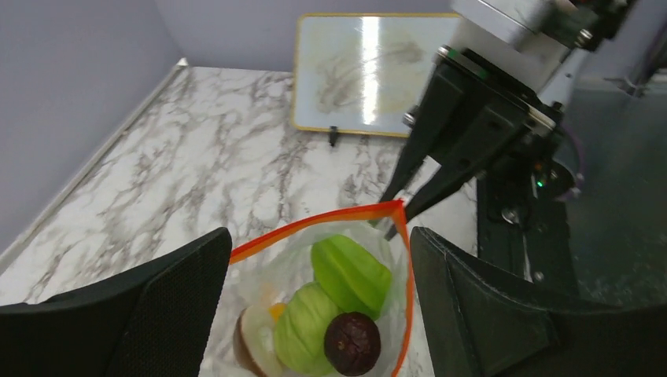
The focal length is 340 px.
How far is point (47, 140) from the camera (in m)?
0.60
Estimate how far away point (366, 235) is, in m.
0.28
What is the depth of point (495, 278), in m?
0.09
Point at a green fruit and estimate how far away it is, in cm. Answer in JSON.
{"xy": [351, 271], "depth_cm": 28.4}
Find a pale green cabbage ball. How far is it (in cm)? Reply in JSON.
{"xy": [304, 330], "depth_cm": 29.3}
